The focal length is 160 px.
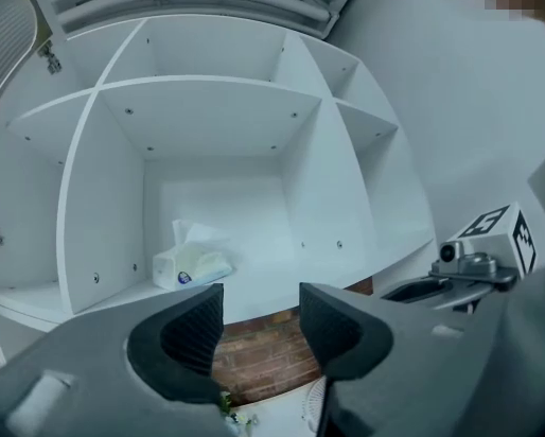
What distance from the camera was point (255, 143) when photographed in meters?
0.385

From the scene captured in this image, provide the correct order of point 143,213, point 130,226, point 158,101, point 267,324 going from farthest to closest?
point 267,324
point 143,213
point 130,226
point 158,101

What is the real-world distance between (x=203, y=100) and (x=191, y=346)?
316mm

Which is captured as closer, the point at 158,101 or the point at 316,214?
the point at 158,101

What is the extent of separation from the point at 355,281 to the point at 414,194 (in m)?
0.351

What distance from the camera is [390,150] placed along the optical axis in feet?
1.305

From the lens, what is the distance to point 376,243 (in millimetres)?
232

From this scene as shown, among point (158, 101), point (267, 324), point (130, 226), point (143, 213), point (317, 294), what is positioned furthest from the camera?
point (267, 324)

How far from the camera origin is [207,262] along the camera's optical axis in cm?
29.8

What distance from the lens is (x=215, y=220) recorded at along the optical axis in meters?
0.392

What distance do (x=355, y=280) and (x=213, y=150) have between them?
41.7 centimetres

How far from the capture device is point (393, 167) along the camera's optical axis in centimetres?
40.2

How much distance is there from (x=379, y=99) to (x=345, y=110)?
26.7cm

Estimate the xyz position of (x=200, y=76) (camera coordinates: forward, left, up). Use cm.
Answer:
(17.9, 10.9, 21.5)

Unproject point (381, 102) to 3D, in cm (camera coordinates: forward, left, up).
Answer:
(38.7, -35.7, 37.0)

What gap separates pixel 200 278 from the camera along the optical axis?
0.255 meters

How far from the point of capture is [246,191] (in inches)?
16.87

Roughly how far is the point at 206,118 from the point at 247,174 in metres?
0.196

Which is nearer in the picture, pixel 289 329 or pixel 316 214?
pixel 316 214

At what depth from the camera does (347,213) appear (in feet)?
0.855

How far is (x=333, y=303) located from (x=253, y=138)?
1.259ft

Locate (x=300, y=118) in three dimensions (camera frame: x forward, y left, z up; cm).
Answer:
(30.7, -6.2, 21.7)

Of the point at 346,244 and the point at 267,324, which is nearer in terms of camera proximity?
the point at 346,244
